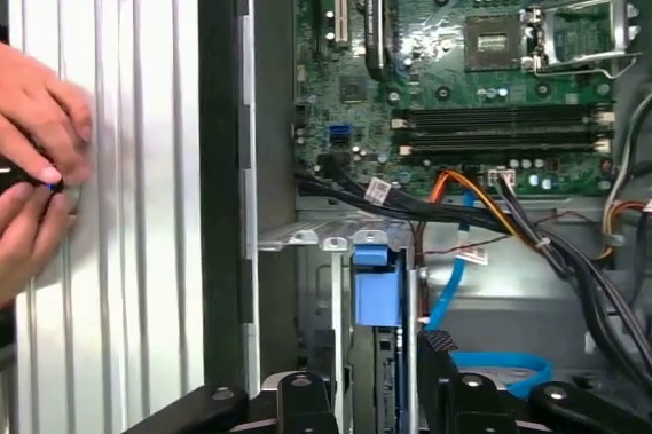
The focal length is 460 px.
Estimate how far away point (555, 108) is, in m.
0.340
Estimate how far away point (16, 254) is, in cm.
37.4
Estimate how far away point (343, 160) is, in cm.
35.7
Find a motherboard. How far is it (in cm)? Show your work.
Location: (439, 61)
Opposite edges: (296, 45), (612, 45)
Size in pixels = 612 - 296 = 316 px
Actual size ≈ 24.2 cm
Depth = focal length · actual size / size in pixels = 460 · 24.2 / 316 = 35.2 cm
